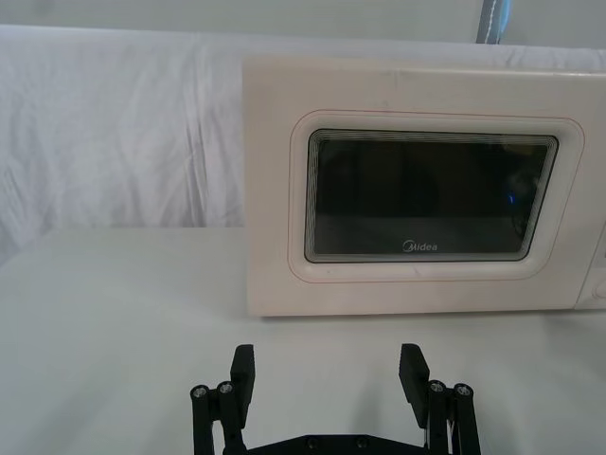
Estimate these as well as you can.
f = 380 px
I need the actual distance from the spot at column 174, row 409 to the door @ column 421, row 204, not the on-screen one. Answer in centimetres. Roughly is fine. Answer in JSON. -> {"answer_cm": 28}
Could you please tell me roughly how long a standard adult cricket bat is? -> just under one metre
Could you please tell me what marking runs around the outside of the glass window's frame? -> a thin red outline
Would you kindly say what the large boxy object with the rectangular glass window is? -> a microwave oven
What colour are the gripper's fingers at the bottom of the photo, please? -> The gripper's fingers are black.
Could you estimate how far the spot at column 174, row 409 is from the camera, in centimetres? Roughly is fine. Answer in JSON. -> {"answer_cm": 31}
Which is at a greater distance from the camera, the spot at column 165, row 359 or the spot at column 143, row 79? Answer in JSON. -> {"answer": "spot at column 143, row 79"}
